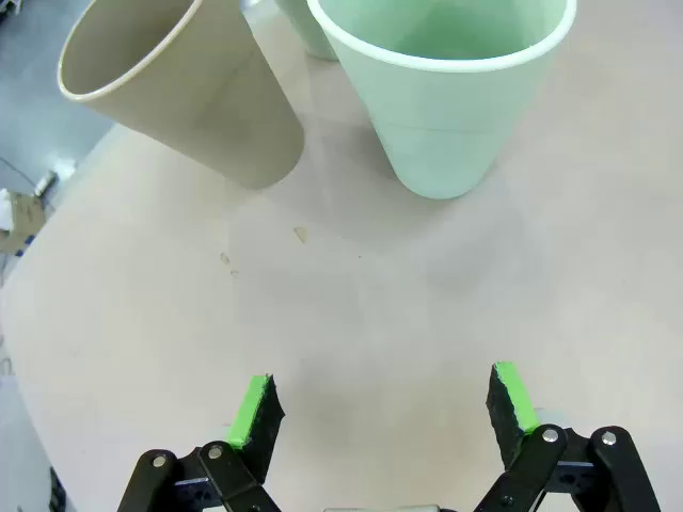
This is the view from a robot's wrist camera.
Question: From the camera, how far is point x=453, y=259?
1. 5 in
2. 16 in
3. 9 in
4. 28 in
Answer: 3. 9 in

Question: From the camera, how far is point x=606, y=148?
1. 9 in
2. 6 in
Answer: 1. 9 in

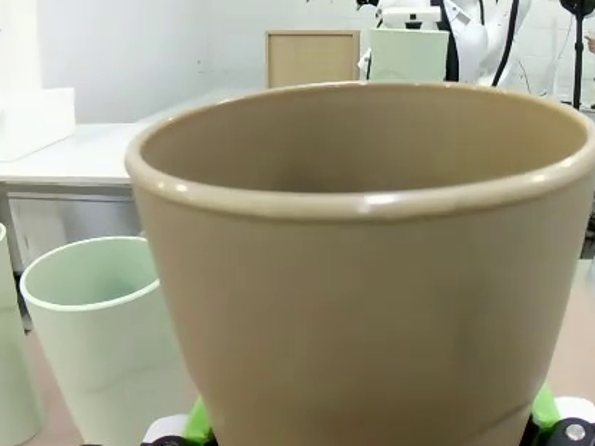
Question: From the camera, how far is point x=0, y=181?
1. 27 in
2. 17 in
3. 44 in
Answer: 3. 44 in

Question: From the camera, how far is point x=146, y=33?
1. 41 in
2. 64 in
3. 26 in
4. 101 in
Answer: 4. 101 in

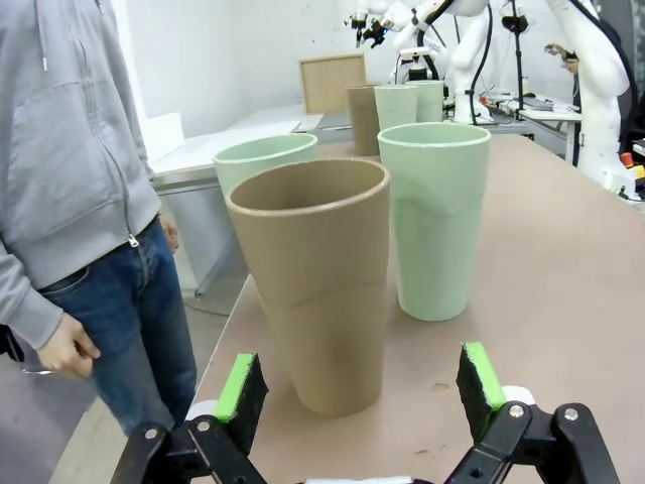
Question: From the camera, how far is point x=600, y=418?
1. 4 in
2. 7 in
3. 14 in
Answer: 2. 7 in

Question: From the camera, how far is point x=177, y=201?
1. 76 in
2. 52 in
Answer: 1. 76 in

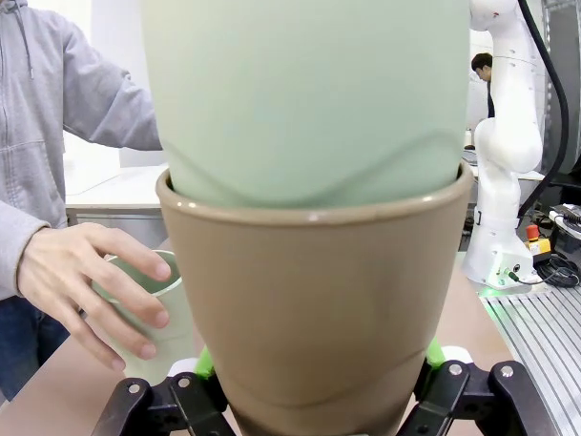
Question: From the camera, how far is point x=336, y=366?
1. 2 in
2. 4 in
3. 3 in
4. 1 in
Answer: 3. 3 in

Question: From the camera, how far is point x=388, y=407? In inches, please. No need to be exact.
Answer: 3 in

